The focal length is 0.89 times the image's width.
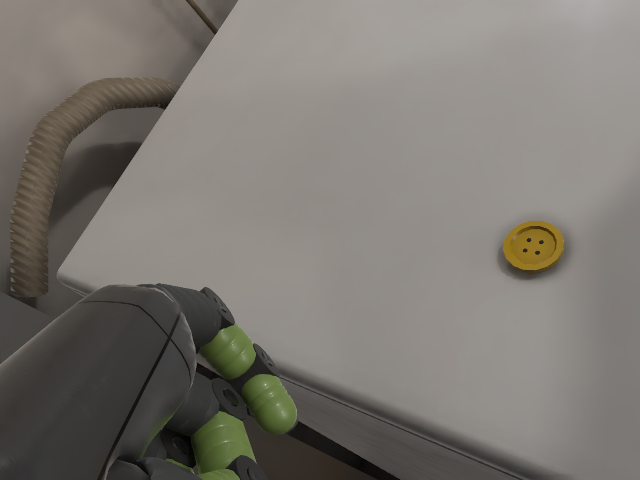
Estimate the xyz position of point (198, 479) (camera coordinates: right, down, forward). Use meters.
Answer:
(-0.021, 0.042, 0.100)

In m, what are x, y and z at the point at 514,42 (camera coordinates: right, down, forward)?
(0.122, -0.124, 0.359)

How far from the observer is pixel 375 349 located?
0.29 metres

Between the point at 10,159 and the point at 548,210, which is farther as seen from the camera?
the point at 10,159

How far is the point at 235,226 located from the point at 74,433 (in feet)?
1.01

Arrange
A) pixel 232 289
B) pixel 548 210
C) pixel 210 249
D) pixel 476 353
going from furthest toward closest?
pixel 210 249, pixel 232 289, pixel 548 210, pixel 476 353

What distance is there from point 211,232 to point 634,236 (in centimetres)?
25.9

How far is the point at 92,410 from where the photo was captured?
92 millimetres

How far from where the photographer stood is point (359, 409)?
29.0cm

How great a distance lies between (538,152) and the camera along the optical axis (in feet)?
1.01

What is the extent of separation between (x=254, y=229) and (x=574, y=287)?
20.1 centimetres

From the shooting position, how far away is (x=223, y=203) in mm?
409

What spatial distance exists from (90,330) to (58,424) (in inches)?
1.10

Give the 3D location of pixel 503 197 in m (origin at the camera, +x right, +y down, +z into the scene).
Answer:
(0.098, -0.023, 0.304)

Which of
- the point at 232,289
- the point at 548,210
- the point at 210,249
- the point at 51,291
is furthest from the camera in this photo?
the point at 51,291

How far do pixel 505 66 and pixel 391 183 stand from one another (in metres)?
0.10

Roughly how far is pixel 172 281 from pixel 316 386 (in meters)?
0.14

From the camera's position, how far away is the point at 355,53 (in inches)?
16.89

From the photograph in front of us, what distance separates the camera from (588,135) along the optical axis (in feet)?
0.98

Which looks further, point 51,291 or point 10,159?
point 51,291

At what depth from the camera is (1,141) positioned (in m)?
0.53

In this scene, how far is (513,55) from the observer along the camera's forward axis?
354 millimetres

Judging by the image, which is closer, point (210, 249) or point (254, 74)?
point (210, 249)
